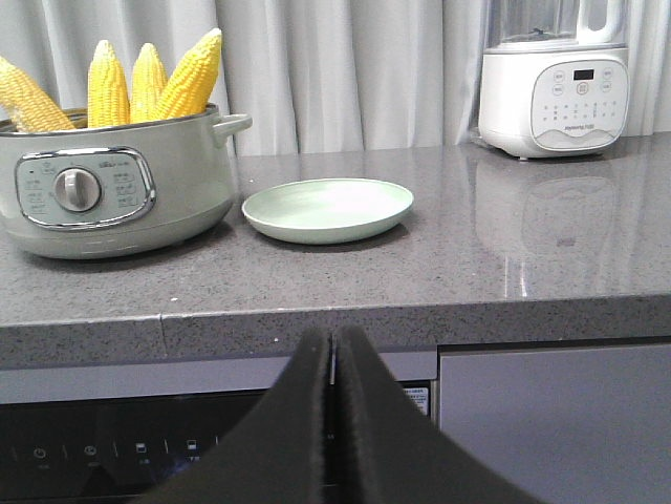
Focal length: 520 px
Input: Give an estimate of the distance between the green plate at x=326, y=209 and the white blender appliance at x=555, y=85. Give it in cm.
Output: 40.6 centimeters
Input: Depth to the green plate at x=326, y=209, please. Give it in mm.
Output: 641 millimeters
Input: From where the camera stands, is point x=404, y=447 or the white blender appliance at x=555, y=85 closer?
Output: point x=404, y=447
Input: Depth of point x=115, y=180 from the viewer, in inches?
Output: 18.9 inches
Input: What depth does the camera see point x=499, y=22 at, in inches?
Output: 36.2 inches
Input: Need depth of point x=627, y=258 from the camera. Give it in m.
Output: 0.481 meters
